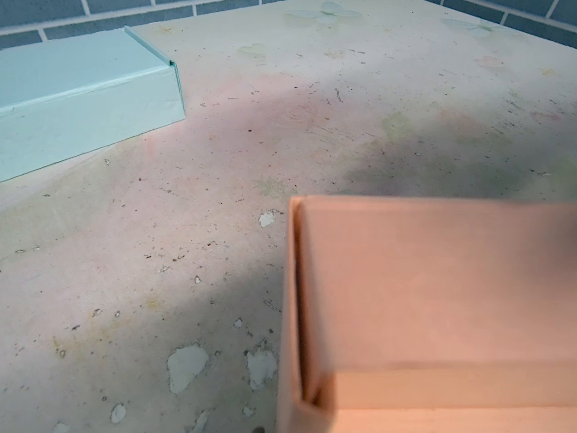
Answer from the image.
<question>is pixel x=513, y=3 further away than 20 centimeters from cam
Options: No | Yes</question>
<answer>Yes</answer>
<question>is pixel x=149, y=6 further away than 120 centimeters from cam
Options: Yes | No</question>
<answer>No</answer>
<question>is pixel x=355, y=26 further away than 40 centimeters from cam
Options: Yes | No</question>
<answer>Yes</answer>
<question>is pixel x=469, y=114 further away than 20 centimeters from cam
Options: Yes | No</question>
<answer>Yes</answer>
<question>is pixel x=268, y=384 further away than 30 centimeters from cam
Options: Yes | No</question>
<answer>No</answer>
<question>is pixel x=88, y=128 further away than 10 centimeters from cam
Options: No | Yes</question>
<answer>Yes</answer>
